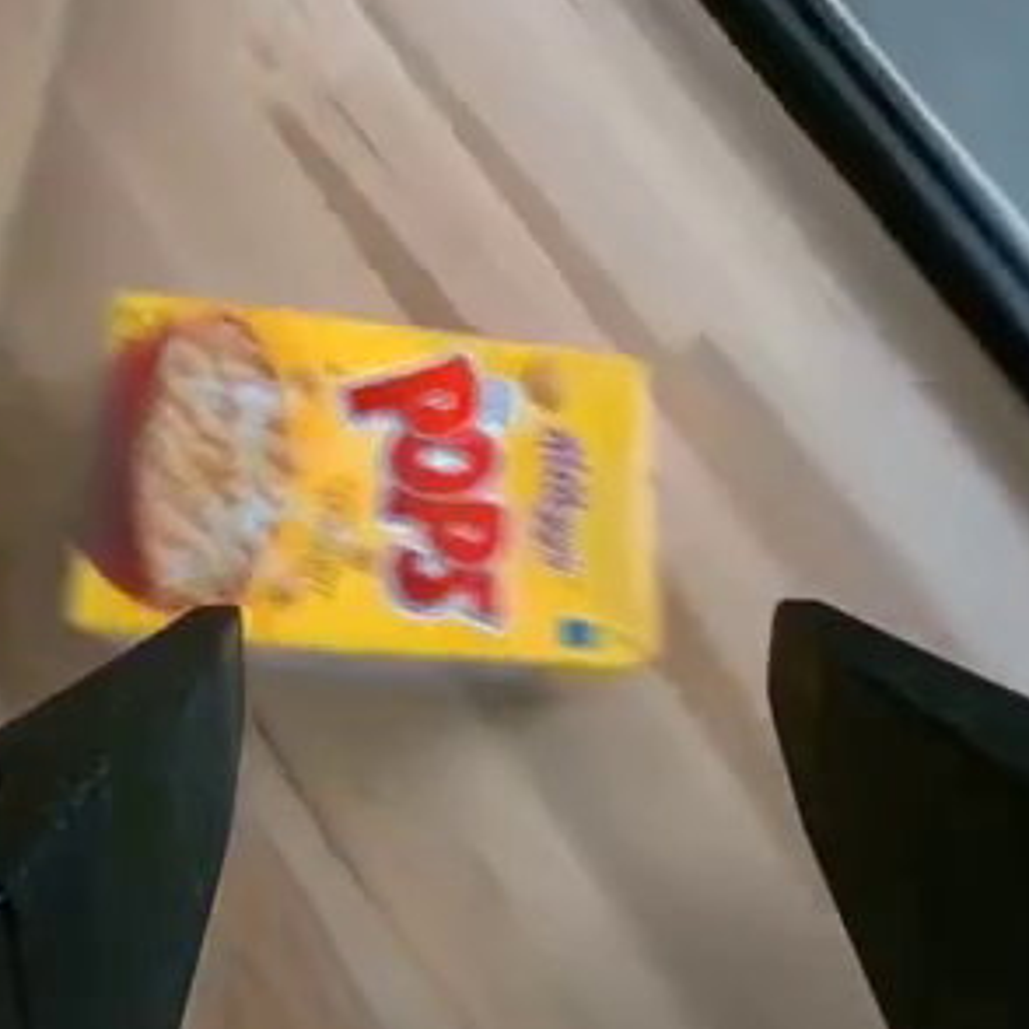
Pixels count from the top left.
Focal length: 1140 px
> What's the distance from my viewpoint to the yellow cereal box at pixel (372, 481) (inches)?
Depth: 9.4 inches.
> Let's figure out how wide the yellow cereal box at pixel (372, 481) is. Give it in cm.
Close to 7.0 centimetres.
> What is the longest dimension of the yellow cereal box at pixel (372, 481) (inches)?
I'd put the yellow cereal box at pixel (372, 481) at 4.7 inches.
